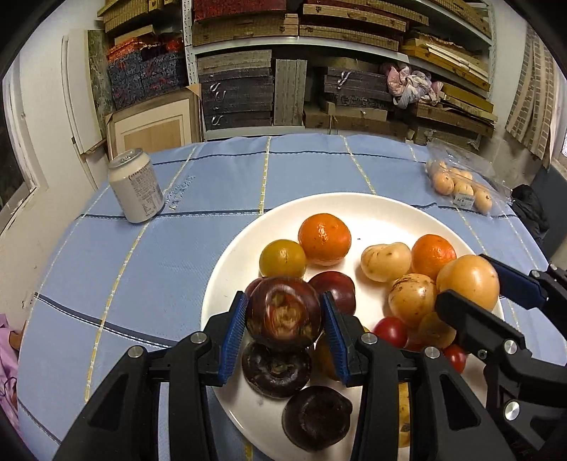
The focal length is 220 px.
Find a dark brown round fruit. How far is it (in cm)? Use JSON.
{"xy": [284, 309], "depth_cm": 10.4}
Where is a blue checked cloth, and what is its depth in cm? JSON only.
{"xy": [121, 284], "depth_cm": 18.4}
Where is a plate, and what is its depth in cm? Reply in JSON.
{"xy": [372, 218], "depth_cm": 22.5}
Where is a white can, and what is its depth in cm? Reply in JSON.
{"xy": [133, 179], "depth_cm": 20.8}
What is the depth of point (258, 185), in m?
0.300
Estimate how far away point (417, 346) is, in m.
0.116
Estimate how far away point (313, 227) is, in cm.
17.5
